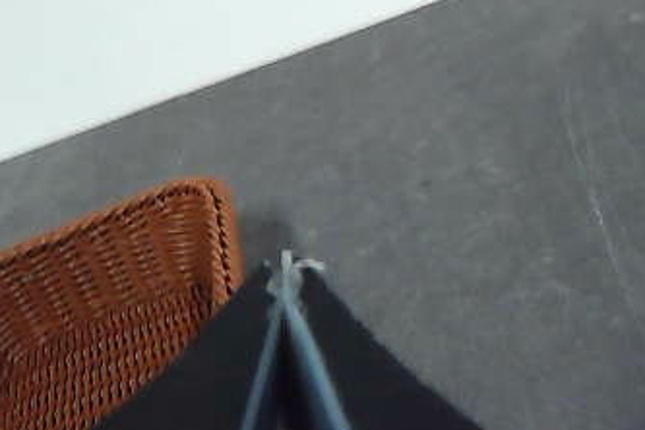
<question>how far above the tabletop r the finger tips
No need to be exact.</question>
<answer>About 9in</answer>
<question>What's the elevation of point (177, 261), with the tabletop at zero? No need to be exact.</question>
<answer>About 1in</answer>
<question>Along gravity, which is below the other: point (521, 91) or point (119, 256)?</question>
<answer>Point (521, 91)</answer>
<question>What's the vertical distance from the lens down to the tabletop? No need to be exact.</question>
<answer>About 12in</answer>
